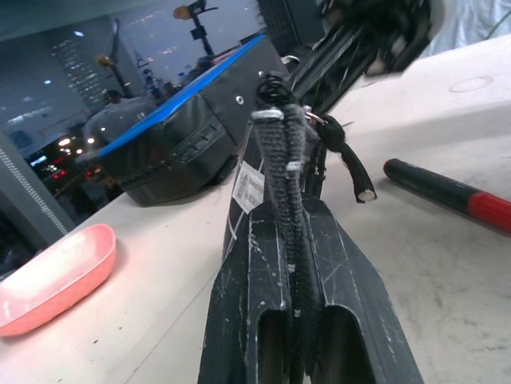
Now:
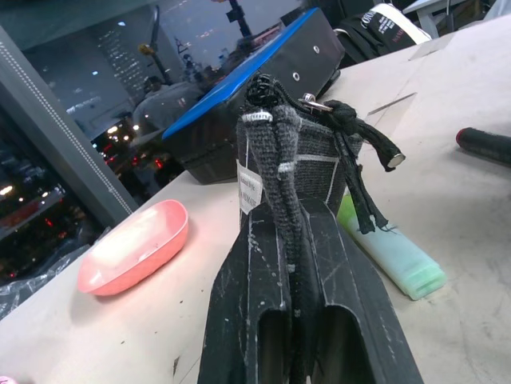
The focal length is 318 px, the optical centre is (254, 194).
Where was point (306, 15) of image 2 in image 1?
[253, 41]
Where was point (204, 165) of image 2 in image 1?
[142, 187]
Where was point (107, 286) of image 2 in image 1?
[14, 323]
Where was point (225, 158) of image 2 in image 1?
[163, 181]
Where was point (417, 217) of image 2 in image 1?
hidden
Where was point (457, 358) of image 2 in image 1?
out of view
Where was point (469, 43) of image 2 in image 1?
[404, 77]
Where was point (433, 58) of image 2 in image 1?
[373, 88]
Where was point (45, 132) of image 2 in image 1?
out of view
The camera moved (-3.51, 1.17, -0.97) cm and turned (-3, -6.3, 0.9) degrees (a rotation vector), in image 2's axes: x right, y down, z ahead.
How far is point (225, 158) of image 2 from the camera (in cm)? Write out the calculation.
Same point in image 1: (163, 181)
Lens distortion: small
With the camera's turn undone = (163, 181) rotated by (3, 6.3, -0.9) degrees = (199, 166)
Shift in x = 199 - 225 = -26 px
Pixels from centre = 199 - 254 = -55 px
Depth = (focal length × move right - pixels from centre × move ahead) / shift = (318 × (-3.51) - (-55) × (-0.97)) / (-26) = (-1116.18 - 53.35) / (-26) = -1169.53 / (-26) = 45.0 cm
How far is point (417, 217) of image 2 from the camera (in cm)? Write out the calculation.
Same point in image 1: hidden, so can't triangulate
Depth by eye ≈ 23.4 cm
